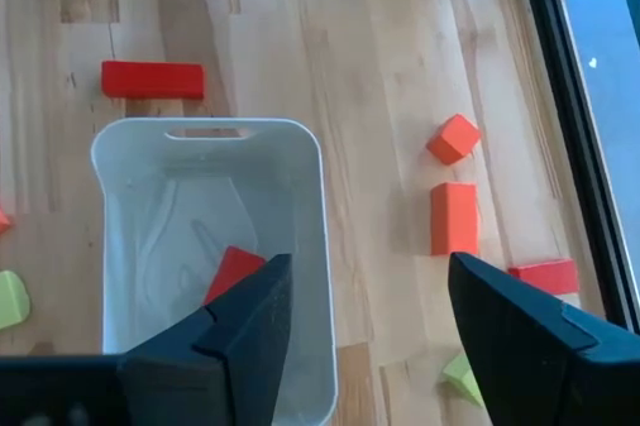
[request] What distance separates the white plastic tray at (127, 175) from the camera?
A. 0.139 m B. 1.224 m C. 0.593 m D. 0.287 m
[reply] D.
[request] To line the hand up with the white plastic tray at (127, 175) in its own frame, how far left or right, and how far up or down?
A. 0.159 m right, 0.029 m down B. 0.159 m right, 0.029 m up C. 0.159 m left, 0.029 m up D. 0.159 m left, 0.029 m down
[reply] D.
